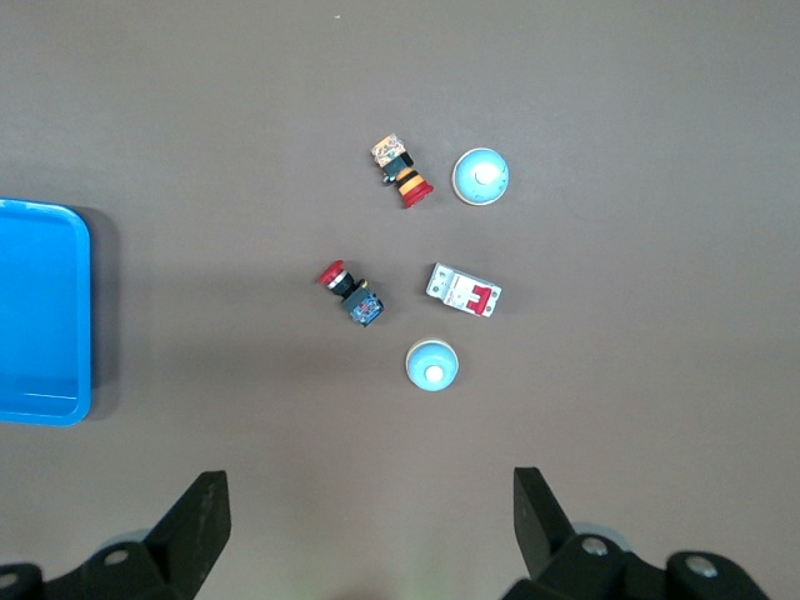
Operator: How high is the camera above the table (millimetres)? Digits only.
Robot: 577
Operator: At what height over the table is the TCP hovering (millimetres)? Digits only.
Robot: 428
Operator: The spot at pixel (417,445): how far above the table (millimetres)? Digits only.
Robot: 0
